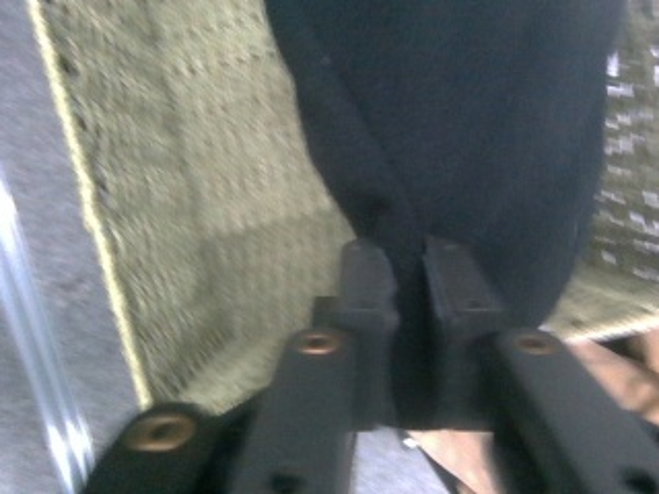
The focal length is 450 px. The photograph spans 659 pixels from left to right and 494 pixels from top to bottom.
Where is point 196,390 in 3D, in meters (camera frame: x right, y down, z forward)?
(-0.067, 0.073, 0.231)

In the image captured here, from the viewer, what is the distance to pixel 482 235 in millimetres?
137

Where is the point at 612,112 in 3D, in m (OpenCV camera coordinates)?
(0.147, -0.070, 0.223)

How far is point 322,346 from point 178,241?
213mm

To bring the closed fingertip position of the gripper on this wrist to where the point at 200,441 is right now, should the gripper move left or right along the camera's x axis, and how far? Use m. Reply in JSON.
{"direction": "left", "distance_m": 0.032}

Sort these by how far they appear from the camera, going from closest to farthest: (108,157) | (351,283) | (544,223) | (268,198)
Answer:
(351,283), (544,223), (108,157), (268,198)

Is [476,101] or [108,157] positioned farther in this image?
[108,157]

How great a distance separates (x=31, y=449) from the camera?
3.441 ft

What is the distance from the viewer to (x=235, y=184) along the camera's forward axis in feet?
0.989

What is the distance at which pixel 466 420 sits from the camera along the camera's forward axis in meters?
0.077

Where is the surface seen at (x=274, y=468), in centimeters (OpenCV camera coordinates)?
(-0.6, 2.4, 4.8)

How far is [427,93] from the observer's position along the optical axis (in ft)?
0.437

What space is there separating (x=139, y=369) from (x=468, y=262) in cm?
16.4

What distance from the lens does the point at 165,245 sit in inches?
9.70

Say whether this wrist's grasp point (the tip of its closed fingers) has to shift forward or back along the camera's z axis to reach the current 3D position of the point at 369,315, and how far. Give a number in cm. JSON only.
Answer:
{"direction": "back", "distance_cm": 3.4}

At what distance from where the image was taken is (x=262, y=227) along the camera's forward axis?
0.304 meters

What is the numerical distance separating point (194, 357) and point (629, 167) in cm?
25.3

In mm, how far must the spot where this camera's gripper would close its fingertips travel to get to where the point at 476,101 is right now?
64

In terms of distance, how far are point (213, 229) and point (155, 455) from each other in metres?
0.260

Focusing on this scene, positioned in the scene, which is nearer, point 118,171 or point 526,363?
point 526,363

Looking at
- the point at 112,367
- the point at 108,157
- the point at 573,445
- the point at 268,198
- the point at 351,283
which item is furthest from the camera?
the point at 112,367

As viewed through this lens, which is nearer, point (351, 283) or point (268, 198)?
point (351, 283)

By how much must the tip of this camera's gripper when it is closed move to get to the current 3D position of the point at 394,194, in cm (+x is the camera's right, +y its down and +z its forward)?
(0.1, -2.1, 0.6)

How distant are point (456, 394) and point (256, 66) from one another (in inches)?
10.61

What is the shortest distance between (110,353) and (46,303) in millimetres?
173

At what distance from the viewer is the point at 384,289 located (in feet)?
0.284

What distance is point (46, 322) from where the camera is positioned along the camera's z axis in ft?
3.353
